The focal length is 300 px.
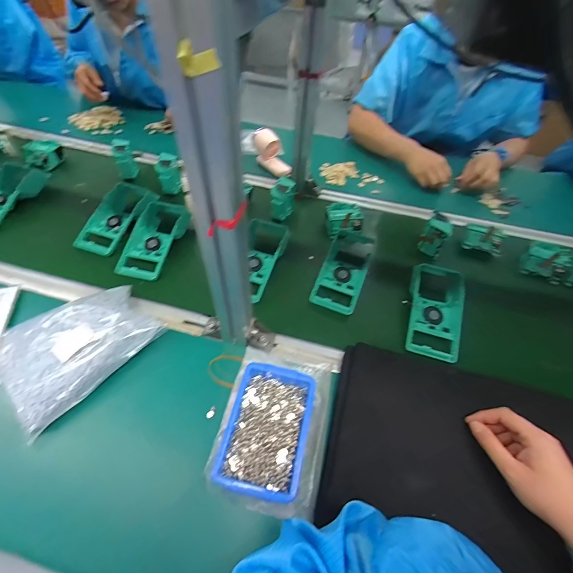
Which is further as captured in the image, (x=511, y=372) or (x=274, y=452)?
(x=511, y=372)

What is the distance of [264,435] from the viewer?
0.385 m

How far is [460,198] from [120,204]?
0.835 metres

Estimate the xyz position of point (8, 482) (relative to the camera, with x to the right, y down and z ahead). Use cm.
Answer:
(-33.7, 23.7, 36.7)

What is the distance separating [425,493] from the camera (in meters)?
0.370

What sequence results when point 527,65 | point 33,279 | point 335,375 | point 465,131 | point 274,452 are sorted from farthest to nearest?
1. point 465,131
2. point 527,65
3. point 33,279
4. point 335,375
5. point 274,452

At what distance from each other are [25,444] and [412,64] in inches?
44.19

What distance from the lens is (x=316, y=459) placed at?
0.393 metres

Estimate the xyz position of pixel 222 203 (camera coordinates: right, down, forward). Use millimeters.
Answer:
(-58, -76, 277)

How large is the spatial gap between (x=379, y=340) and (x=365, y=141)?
62.0cm

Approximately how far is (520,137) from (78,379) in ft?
4.080

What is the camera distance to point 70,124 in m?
0.910

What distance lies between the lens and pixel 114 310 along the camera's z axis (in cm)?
47.5

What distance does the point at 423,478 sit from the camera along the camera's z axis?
37.6cm

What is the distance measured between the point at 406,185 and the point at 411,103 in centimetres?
25.5

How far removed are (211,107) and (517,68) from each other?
833mm

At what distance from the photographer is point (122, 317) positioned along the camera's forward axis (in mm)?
462

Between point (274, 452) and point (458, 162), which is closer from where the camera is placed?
point (274, 452)

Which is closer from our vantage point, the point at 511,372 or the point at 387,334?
the point at 387,334

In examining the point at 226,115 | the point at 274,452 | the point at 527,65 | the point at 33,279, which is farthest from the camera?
the point at 527,65

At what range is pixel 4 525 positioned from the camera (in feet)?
1.141

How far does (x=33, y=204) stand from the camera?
0.679 meters

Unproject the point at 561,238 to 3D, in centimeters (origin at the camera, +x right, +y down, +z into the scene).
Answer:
(67.8, -11.9, 74.7)
